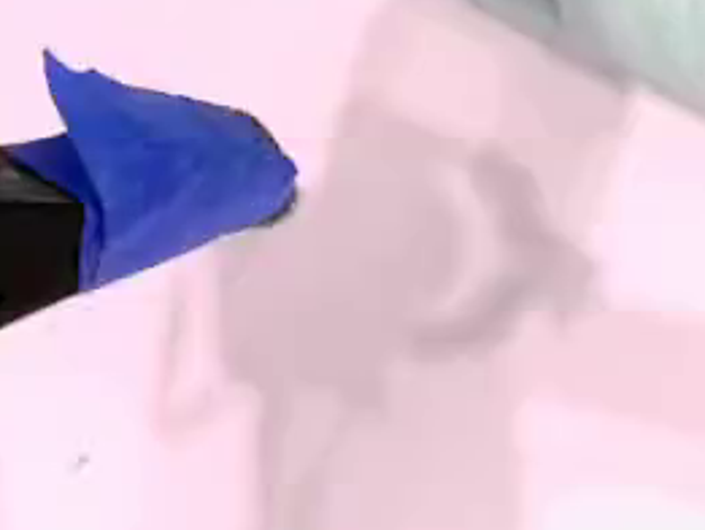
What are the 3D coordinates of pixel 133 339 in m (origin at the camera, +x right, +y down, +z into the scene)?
(-0.039, 0.013, 0.191)

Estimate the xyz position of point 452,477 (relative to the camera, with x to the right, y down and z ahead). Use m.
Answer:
(0.015, 0.033, 0.167)

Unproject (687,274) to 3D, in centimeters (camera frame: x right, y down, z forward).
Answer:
(4.5, 0.1, 14.6)

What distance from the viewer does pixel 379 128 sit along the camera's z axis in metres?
0.163

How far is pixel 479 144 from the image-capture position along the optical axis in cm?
15.7

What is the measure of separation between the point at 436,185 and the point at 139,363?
0.218 feet

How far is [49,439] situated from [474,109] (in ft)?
0.347

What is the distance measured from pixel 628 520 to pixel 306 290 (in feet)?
0.198

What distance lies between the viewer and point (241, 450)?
0.185 metres

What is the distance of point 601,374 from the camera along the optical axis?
0.154 m

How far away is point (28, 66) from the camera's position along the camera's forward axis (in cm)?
19.1

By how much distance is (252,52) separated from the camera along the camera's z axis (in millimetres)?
170

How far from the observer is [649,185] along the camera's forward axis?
0.147 metres

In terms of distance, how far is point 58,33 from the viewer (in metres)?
0.187

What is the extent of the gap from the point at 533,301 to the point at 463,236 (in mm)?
14

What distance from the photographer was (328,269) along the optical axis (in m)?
0.171
